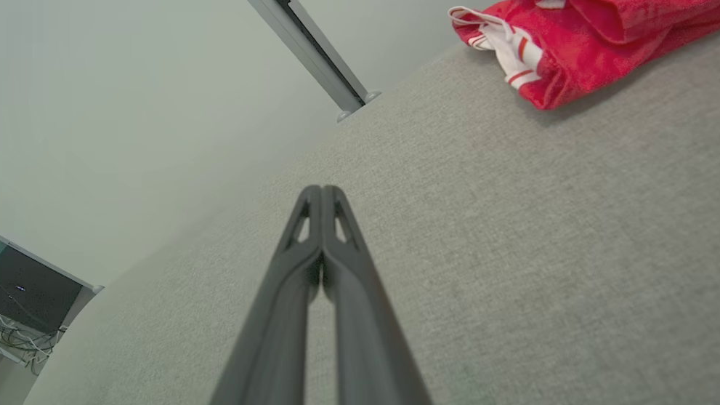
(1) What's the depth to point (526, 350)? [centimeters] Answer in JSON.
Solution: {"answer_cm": 16.3}
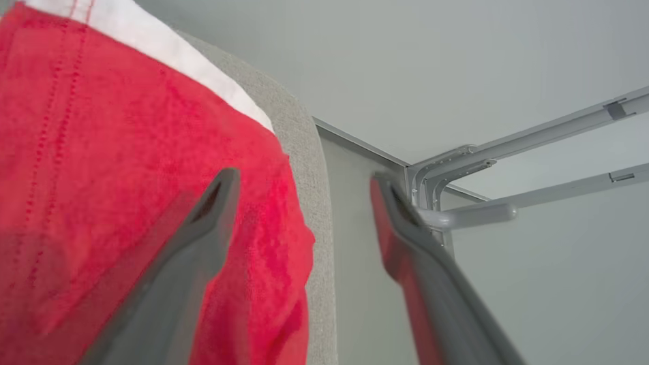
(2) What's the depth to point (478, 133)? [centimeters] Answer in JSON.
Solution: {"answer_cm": 82.8}
